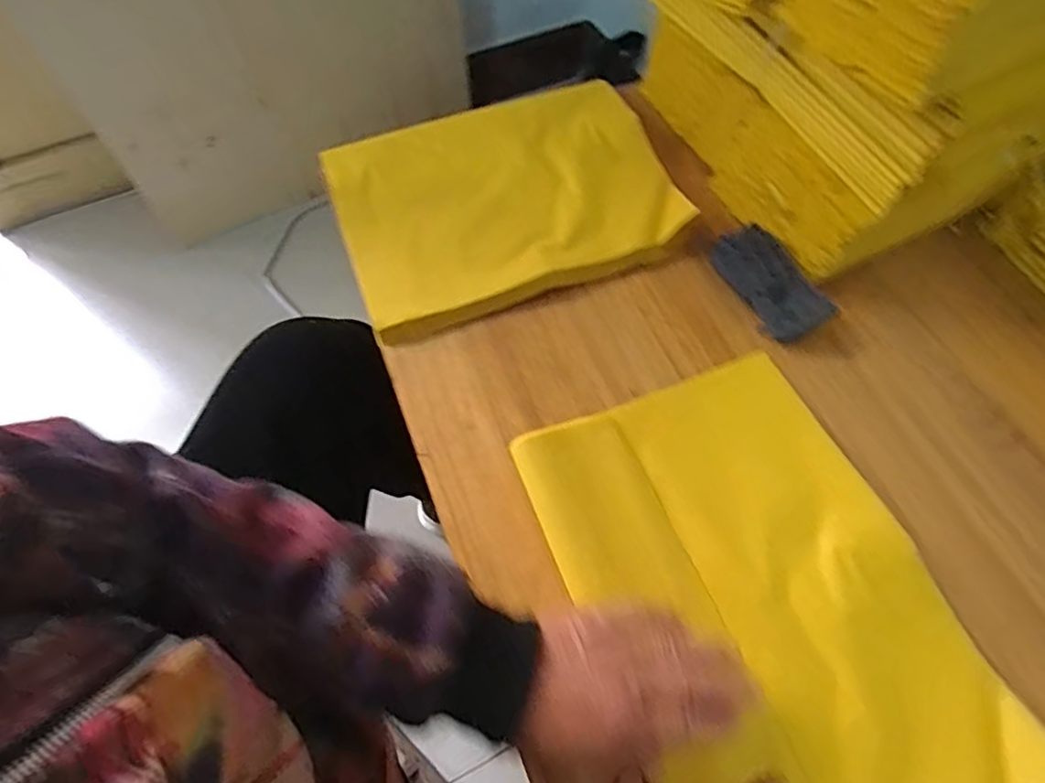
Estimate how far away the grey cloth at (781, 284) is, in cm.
48.9
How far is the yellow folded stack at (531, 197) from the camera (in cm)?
53.7
